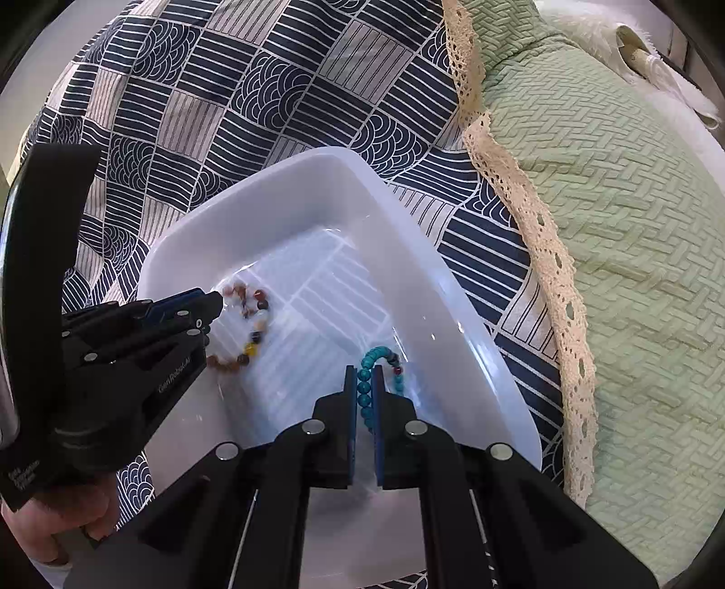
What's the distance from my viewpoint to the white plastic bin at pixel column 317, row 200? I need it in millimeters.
~233 millimeters.

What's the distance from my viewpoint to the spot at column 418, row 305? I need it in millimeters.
~161 millimeters.

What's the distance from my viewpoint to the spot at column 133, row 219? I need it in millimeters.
~294 millimeters.

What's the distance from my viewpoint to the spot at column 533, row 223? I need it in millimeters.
~153 millimeters.

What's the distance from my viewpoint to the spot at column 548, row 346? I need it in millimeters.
~144 millimeters.

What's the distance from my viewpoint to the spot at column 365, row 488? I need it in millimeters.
~159 millimeters.

